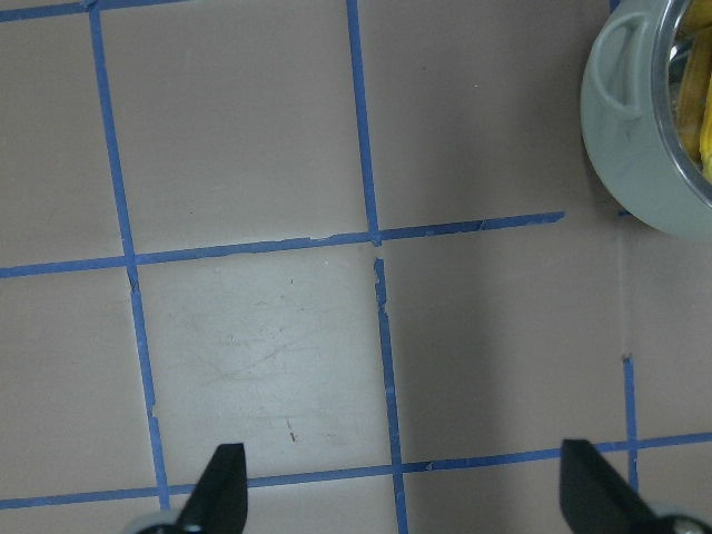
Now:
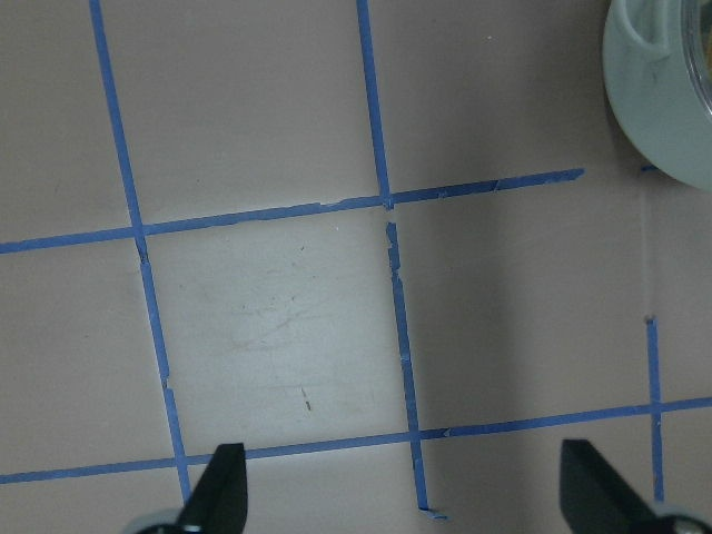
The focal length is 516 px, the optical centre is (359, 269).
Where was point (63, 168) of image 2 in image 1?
[59, 197]
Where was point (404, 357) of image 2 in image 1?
[388, 391]
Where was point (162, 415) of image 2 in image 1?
[146, 444]
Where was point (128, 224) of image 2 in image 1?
[120, 253]
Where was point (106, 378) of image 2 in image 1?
[91, 406]
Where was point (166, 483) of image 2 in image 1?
[147, 512]
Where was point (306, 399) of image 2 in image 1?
[291, 431]
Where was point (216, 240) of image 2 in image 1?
[207, 271]
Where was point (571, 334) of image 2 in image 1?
[551, 371]
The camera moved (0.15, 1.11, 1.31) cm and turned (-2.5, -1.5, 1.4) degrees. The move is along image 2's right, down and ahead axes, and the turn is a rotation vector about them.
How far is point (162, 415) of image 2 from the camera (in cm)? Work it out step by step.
In image 1: (146, 444)
Lens distortion: small
Corrected for the turn = (146, 444) rotated by (2.5, 1.5, -1.4) degrees = (168, 422)
Parallax in y = 422 - 415 = 7 px, too small to triangulate
Depth ≈ 51.6 cm
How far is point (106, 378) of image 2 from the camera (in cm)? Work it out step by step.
In image 1: (91, 406)
Lens distortion: small
Corrected for the turn = (91, 406) rotated by (2.5, 1.5, -1.4) degrees = (114, 387)
Parallax in y = 387 - 378 = 9 px, too small to triangulate
Depth ≈ 51.1 cm
